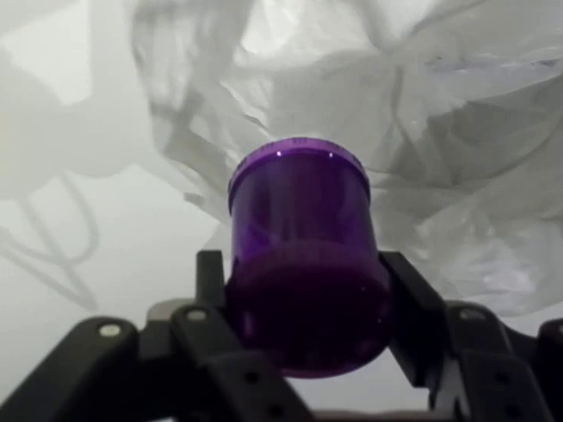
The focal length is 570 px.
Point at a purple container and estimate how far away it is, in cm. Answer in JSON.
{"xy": [307, 287], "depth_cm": 13.8}
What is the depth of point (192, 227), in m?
0.39
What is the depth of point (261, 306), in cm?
14.0
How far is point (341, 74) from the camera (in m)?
0.31
